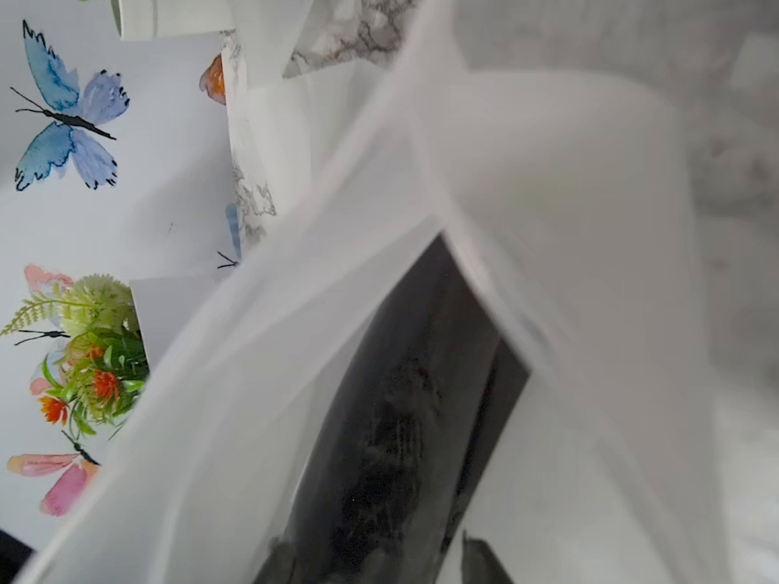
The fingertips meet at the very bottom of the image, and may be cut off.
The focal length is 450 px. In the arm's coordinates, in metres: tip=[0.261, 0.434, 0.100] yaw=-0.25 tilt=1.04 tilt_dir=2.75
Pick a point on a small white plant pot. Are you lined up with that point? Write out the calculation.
Small white plant pot: pixel (169, 1)
Going straight down, the gripper lands at: (627, 439)
Offset right in the picture ≈ -0.321 m
Offset up in the picture ≈ 0.166 m
Picture right, in the arm's axes = (cos(yaw), sin(yaw)) = (cos(-0.25), sin(-0.25)) = (0.969, -0.247)
Picture up, in the arm's axes = (-sin(yaw), cos(yaw)) = (0.247, 0.969)
Move = offset right · picture right + offset up · picture up = -0.321 · (0.969, -0.247) + 0.166 · (0.247, 0.969) = (-0.270, 0.240) m
Target = tip + move = (0.261, 0.434) + (-0.270, 0.240) = (-0.009, 0.674) m
Distance to move = √((-0.270)² + 0.240²) = 0.361 m
Lined up (within 0.02 m)? 0.361 ≥ 0.02, so no
